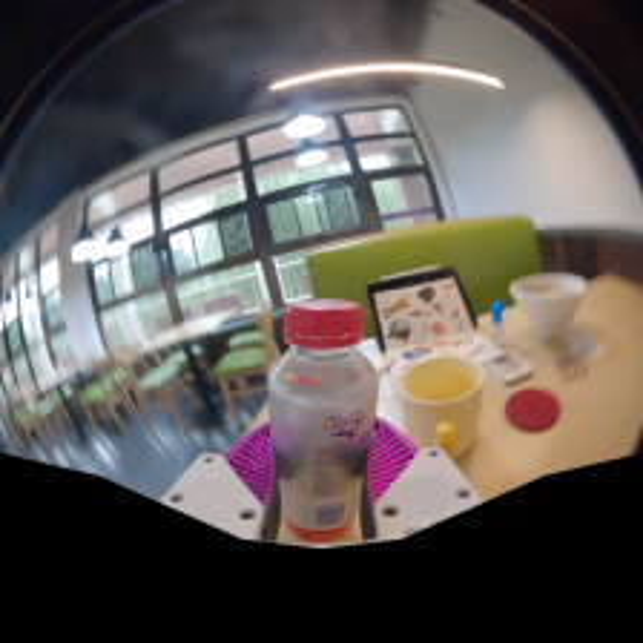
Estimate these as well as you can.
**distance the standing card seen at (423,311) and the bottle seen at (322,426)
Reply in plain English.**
It comes to 0.52 metres.

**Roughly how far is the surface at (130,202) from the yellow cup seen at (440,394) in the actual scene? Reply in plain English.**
Estimated: 3.89 metres.

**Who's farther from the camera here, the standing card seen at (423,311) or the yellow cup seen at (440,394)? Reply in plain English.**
Looks like the standing card.

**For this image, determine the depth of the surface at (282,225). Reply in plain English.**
Its depth is about 2.83 metres.

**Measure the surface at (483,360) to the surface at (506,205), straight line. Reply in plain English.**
That's roughly 1.94 metres.

